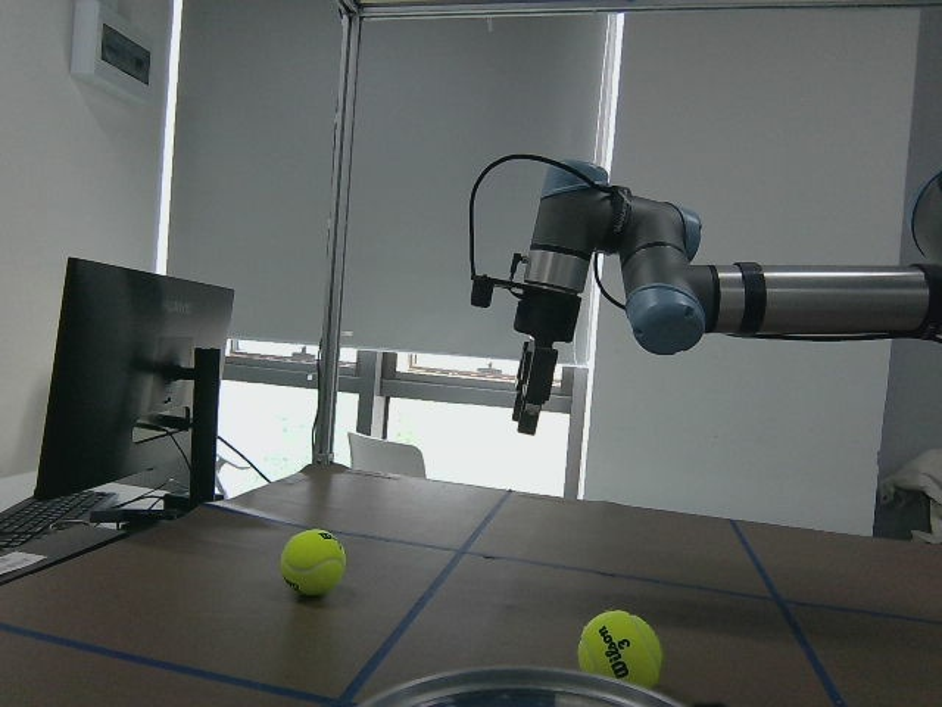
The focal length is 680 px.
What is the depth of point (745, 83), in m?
2.406
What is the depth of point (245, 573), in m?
0.774
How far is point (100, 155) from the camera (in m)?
2.502
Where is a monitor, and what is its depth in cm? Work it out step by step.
Position in the image: (136, 327)
Edge pixels: (122, 479), (151, 272)
Size in pixels = √((151 - 122)² + (479 - 272)²) = 209 px
Physical size ≈ 32.0 cm
Distance from the camera = focal length · physical size / size in pixels = 680 · 32.0 / 209 = 104.1 cm
